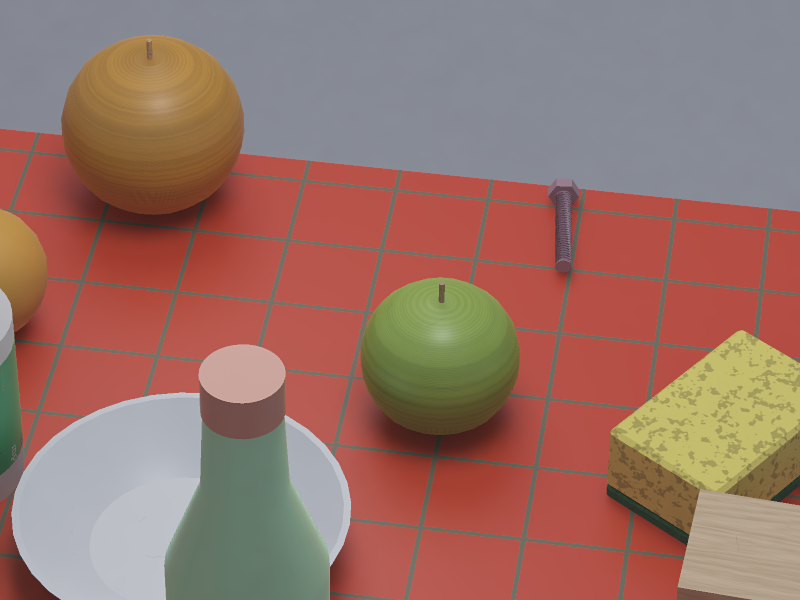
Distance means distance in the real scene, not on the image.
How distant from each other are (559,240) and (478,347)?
138 mm

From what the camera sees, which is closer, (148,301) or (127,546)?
(127,546)

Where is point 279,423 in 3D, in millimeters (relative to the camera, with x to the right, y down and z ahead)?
(-42, 43, 1210)

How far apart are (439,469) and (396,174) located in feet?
0.657

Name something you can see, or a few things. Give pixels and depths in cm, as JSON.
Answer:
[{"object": "bolt", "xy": [563, 220], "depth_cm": 161.2}]

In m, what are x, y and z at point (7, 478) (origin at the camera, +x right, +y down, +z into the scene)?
(-0.166, 0.076, 1.480)

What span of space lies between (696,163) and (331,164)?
4.800 feet

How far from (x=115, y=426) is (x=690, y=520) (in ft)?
0.813

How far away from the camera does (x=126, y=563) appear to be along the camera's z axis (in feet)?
4.763

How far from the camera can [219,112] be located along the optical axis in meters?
1.588

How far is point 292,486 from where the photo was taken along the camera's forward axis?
49.00 inches

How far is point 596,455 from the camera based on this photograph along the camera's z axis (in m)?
1.509

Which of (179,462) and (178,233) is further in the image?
(178,233)

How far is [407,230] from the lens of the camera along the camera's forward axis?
5.316 feet

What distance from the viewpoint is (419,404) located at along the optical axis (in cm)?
148.2

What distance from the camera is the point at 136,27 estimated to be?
3.228 m

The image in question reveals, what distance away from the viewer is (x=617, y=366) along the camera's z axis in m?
1.552

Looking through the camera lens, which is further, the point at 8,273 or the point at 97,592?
the point at 8,273
